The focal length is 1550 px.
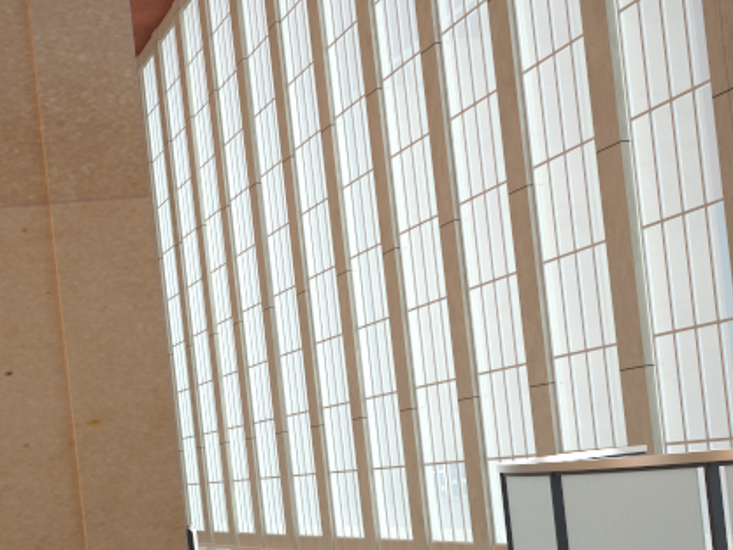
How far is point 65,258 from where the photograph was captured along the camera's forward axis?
8.22 meters

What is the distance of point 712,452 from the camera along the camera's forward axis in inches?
463

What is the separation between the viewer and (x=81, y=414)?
8.13 m

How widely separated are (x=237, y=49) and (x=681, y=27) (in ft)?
74.8

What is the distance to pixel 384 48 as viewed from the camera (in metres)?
34.6

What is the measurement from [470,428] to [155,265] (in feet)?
75.7

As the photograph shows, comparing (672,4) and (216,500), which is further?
(216,500)

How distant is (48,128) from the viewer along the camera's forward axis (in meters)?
8.30

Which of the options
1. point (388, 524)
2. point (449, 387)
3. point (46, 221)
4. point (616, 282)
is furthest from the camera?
point (388, 524)

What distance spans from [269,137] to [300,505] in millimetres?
10074

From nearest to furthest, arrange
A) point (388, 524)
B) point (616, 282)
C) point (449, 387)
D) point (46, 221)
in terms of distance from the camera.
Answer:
point (46, 221) → point (616, 282) → point (449, 387) → point (388, 524)

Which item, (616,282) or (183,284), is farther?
(183,284)

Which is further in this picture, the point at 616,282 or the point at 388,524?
the point at 388,524

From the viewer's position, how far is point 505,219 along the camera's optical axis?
29392 millimetres

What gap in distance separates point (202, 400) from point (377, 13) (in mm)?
20775

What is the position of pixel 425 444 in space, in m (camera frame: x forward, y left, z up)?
(33.69, -1.27, -3.65)

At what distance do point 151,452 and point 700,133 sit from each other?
16.4 meters

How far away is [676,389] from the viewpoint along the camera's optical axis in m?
24.1

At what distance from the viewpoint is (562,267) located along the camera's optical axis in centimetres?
2741

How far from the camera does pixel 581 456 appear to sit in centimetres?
1971

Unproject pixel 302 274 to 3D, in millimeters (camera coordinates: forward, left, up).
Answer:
(40497, 1666, 15)

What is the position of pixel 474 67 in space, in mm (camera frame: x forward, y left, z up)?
(30335, -1970, 3847)

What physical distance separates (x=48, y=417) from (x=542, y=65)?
67.7 ft
